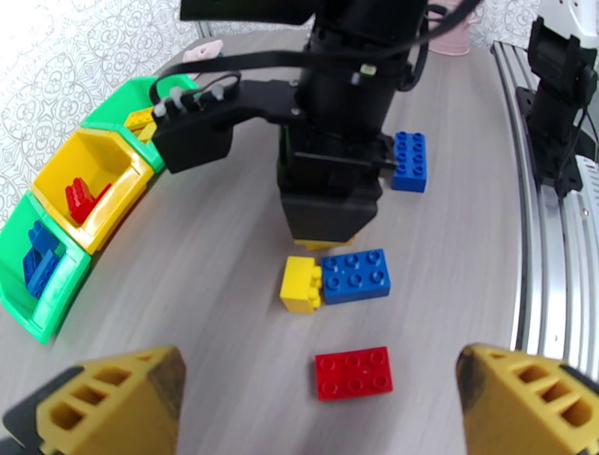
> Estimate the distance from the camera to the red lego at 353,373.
179 millimetres
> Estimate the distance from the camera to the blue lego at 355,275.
217 millimetres
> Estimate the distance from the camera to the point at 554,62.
203 millimetres
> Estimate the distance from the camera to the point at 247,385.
199 millimetres
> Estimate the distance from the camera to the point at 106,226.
272 millimetres
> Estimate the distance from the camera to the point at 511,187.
267 millimetres
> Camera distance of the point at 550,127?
274 millimetres
